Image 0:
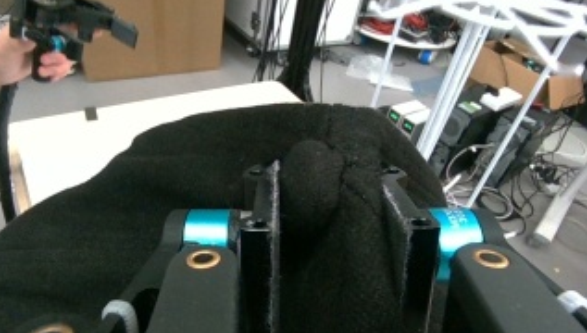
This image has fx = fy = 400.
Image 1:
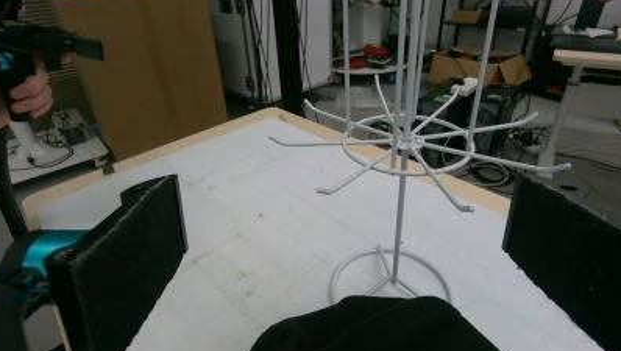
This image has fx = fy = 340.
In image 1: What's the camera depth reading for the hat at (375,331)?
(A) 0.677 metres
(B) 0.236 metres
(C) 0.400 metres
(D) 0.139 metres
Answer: (B) 0.236 metres
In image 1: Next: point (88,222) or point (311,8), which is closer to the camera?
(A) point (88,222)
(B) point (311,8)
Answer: (A) point (88,222)
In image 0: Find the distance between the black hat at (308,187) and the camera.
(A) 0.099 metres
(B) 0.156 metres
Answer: (A) 0.099 metres
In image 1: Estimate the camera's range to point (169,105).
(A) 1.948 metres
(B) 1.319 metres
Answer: (A) 1.948 metres
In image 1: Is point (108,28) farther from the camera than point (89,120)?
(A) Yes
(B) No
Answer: (B) No
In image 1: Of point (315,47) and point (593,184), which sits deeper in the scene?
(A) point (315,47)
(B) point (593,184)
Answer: (A) point (315,47)
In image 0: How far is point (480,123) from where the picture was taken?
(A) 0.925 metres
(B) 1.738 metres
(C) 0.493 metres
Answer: (B) 1.738 metres
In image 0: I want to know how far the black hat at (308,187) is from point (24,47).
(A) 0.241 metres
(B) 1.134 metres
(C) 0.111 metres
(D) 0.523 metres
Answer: (D) 0.523 metres
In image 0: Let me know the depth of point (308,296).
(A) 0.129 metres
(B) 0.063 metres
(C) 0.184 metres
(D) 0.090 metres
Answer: (D) 0.090 metres
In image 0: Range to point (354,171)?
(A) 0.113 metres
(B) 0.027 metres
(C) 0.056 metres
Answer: (A) 0.113 metres
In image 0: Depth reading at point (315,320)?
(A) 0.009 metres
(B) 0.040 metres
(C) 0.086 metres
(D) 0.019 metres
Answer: (C) 0.086 metres
